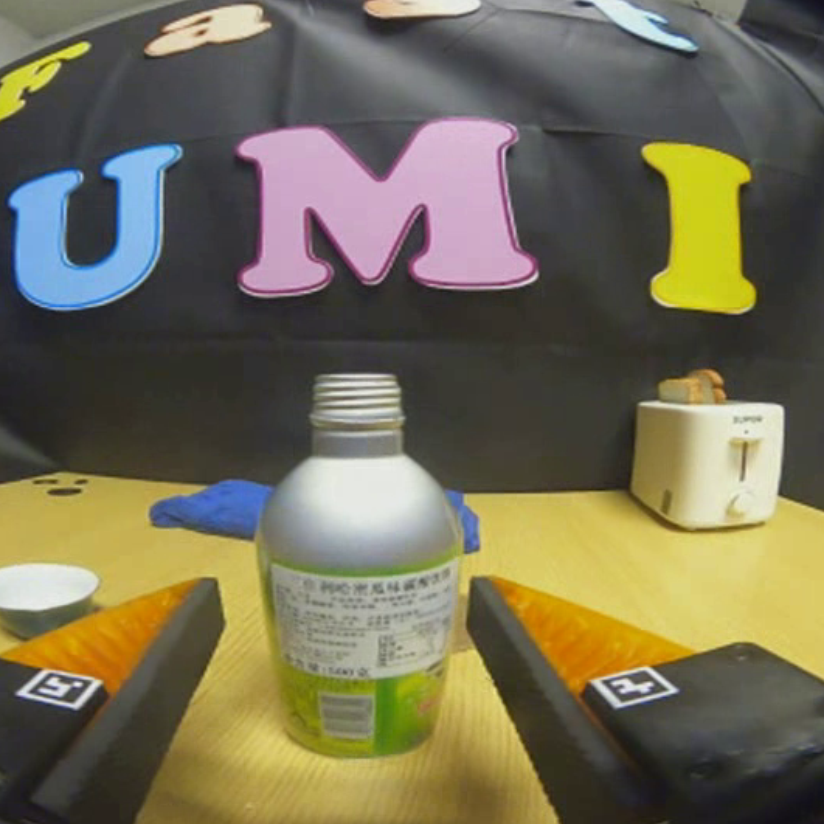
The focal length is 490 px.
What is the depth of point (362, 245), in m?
0.589
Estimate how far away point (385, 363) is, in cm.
62.7
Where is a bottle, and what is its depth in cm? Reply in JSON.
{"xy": [360, 543], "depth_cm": 13.7}
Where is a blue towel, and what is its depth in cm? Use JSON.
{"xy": [222, 508], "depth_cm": 55.2}
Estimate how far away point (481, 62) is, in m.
0.509
